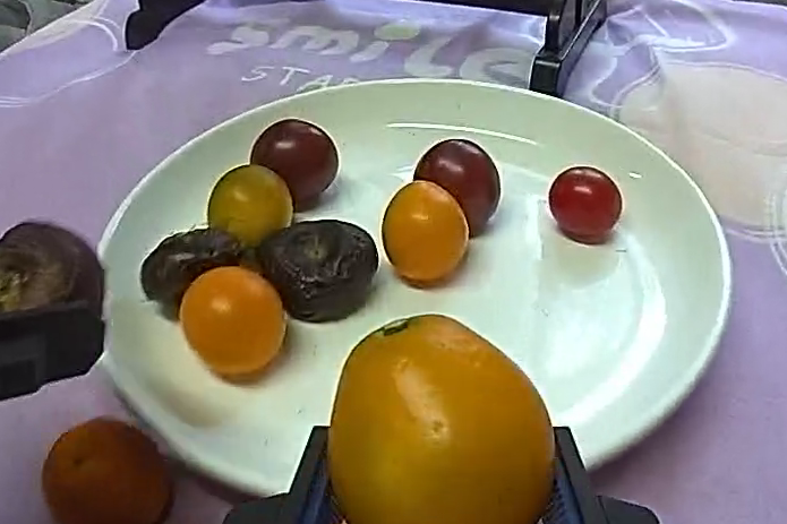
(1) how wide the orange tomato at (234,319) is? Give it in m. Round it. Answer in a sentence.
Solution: From the image, the width of the orange tomato at (234,319) is estimated at 0.04 m.
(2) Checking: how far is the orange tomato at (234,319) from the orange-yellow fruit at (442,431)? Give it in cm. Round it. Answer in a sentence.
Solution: The distance separating the orange tomato at (234,319) and the orange-yellow fruit at (442,431) is roughly 15 cm.
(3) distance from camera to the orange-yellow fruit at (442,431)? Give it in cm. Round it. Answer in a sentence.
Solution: The depth of the orange-yellow fruit at (442,431) is 10 cm.
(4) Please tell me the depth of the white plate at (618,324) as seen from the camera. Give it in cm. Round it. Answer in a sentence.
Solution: The distance from the camera to the white plate at (618,324) is 27 cm.
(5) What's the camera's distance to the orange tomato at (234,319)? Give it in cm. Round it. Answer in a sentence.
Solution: The z-distance from the camera to the orange tomato at (234,319) is 23 cm.
